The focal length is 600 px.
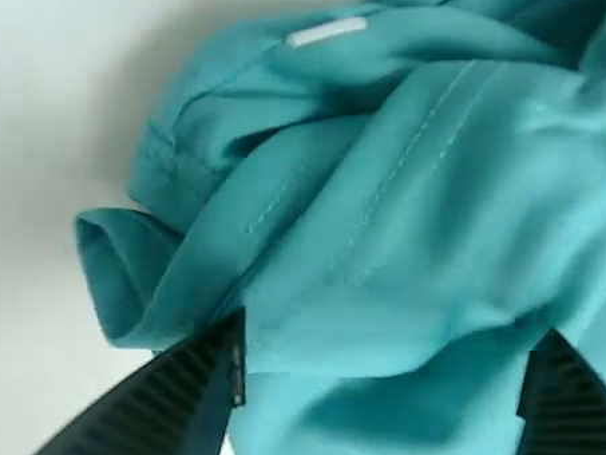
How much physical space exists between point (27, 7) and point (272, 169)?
0.208 ft

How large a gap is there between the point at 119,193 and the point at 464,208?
0.08m

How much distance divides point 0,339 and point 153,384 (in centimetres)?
7.1

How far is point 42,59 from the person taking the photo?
133 millimetres

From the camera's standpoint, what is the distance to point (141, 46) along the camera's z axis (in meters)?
0.13

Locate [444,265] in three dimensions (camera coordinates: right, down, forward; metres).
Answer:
(0.030, 0.008, 0.128)

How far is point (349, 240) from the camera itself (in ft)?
0.41

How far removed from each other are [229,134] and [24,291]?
0.222ft

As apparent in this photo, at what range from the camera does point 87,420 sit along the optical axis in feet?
0.31

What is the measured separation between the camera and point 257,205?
0.409 feet

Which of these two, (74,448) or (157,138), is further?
(157,138)

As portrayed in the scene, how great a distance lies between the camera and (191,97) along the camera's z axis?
0.13m

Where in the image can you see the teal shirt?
[414,150]

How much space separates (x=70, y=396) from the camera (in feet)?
0.53

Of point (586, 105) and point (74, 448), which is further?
point (586, 105)

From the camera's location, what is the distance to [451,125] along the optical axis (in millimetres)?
129

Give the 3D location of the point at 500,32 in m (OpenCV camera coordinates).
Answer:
(0.044, -0.043, 0.135)
